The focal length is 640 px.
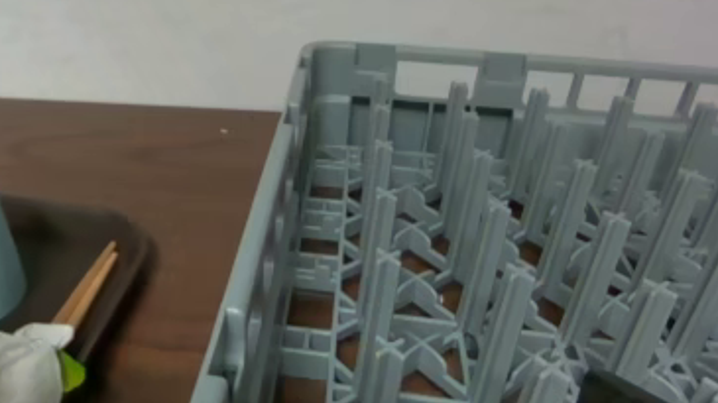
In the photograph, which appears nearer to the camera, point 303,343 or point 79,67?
point 303,343

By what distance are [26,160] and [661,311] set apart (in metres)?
0.443

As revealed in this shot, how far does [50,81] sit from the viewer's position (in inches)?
22.50

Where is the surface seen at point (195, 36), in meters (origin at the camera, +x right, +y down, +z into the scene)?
(-0.149, -0.150, 0.563)

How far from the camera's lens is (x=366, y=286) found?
13.76 inches

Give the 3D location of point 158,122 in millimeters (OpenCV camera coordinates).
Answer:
(-183, -72, 560)

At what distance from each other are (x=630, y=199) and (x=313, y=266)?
0.698 ft

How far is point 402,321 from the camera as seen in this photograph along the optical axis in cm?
34.8

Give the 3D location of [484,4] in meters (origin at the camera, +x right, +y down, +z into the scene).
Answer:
(0.105, -0.169, 0.571)

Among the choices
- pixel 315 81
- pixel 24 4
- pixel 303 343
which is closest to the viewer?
pixel 303 343

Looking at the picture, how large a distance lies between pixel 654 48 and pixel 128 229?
0.474 metres

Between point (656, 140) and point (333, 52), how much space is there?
0.220m

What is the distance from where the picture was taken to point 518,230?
0.463 metres

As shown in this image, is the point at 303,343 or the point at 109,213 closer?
the point at 303,343

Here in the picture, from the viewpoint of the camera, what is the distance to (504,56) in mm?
483

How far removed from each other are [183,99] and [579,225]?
36.8 centimetres

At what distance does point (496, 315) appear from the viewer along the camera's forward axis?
0.285 metres

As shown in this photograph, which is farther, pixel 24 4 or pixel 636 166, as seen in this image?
pixel 24 4

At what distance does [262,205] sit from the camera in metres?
0.271

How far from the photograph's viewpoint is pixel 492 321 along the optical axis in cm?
29.0

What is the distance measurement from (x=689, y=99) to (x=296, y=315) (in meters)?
0.324

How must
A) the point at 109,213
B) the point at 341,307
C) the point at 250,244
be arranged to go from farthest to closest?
the point at 109,213 > the point at 341,307 > the point at 250,244

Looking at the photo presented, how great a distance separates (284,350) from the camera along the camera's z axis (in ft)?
1.035
